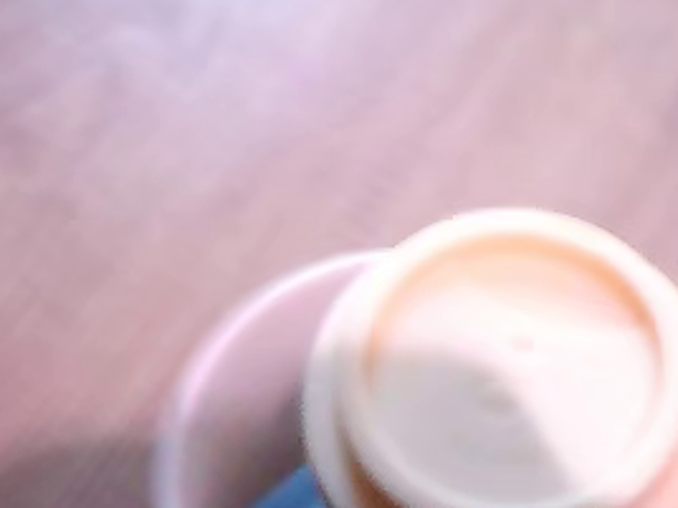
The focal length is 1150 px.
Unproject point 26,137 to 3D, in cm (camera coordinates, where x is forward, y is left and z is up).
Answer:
(32.9, 8.6, 3.3)

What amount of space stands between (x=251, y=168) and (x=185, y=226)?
2.7 centimetres

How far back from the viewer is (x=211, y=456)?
0.207 m

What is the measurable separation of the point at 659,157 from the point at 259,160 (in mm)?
118

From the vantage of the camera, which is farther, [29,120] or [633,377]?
[29,120]

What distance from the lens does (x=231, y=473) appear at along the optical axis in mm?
218

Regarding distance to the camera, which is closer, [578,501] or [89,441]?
[578,501]

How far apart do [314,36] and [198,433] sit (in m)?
0.184

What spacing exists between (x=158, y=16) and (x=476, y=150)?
0.108 metres

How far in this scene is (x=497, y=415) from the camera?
0.089 metres

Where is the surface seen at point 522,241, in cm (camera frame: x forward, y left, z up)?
(9.8, -1.6, 0.1)

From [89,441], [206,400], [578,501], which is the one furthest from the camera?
[89,441]

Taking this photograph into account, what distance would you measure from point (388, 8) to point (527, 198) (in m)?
0.084

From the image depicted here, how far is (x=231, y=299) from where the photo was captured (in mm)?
304

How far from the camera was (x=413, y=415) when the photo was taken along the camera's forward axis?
90mm

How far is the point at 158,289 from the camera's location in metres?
0.304

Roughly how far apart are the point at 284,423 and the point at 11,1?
18.9 centimetres

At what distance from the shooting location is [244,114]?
13.31 inches

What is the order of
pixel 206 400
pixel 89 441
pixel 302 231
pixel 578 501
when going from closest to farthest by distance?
pixel 578 501 → pixel 206 400 → pixel 89 441 → pixel 302 231

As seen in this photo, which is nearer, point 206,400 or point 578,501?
point 578,501

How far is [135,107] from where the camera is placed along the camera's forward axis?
0.338m

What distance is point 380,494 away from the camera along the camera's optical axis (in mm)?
88

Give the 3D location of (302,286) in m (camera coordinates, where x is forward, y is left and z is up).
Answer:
(0.213, 0.007, -0.006)
